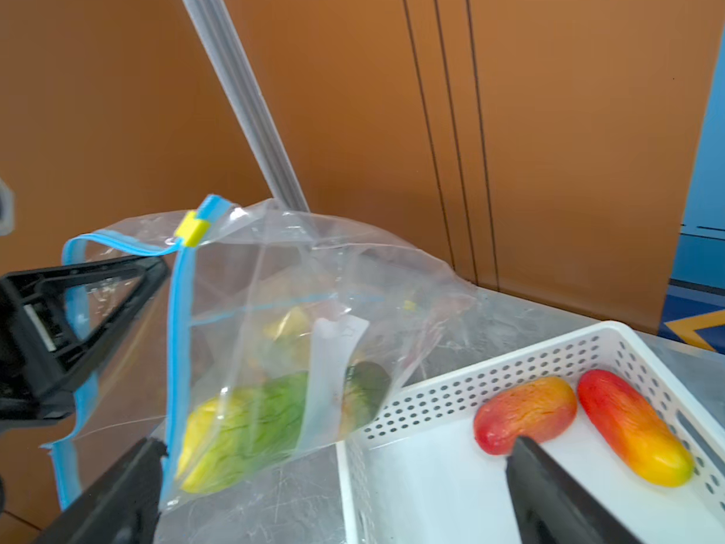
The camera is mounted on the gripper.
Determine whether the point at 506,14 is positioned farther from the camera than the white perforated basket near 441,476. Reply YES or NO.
NO
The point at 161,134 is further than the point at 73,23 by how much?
5.0 in
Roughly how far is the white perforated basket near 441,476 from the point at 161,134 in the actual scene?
23.7 in
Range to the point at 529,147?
19.1 in
